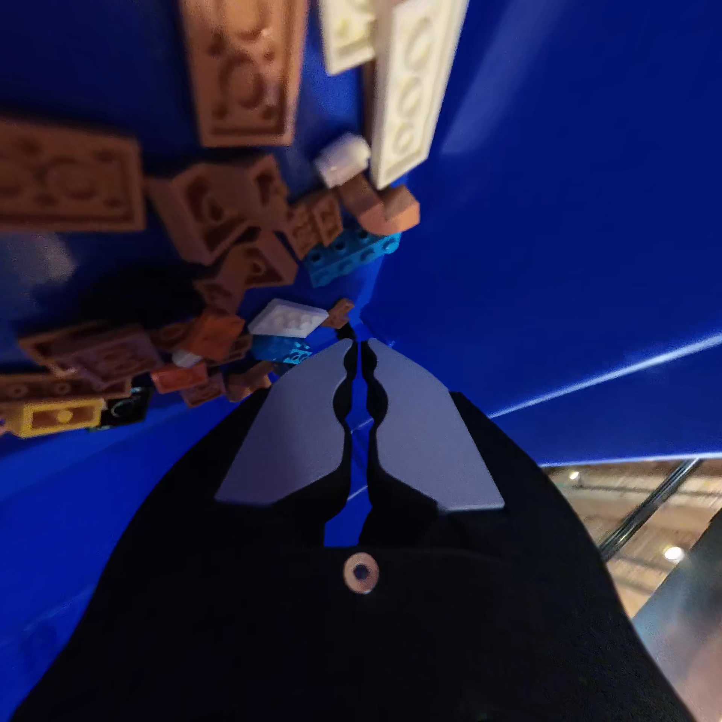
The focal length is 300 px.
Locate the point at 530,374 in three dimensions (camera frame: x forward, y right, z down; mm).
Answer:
(96, 53, 4)

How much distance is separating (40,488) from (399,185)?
183 millimetres

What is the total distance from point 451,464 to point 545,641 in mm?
34

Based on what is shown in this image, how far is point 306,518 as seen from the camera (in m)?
0.070

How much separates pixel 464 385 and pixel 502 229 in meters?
0.066

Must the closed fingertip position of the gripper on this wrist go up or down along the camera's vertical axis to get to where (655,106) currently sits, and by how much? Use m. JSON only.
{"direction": "up", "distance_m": 0.031}

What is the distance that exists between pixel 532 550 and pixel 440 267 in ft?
0.269

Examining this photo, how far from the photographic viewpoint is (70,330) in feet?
0.222

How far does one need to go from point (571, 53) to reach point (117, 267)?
0.094m

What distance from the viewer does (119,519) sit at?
13.1 centimetres

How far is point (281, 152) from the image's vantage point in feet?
0.207

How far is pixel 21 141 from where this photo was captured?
1.55 inches

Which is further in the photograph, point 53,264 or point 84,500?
point 84,500

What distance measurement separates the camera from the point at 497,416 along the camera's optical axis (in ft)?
0.387

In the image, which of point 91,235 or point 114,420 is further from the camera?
point 114,420

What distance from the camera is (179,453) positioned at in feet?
0.469

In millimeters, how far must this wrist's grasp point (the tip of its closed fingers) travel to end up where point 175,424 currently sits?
97

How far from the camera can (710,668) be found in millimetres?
1520

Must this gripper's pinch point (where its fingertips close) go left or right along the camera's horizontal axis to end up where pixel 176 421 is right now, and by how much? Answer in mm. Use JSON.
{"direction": "left", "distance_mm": 89}

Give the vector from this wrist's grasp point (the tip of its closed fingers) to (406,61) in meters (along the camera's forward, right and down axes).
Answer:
(-0.092, 0.008, -0.044)

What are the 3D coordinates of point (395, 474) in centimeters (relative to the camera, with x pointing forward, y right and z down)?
(7.0, 0.8, 2.6)

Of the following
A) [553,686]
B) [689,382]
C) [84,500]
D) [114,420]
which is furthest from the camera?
[84,500]

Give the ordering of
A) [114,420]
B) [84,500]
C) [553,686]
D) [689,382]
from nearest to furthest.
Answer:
[553,686]
[689,382]
[114,420]
[84,500]

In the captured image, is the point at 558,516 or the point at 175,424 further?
the point at 175,424

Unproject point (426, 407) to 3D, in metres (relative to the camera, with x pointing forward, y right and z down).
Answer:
(0.090, 0.019, 0.014)

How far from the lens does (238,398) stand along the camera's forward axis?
14.2cm

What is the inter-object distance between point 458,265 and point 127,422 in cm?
12.4
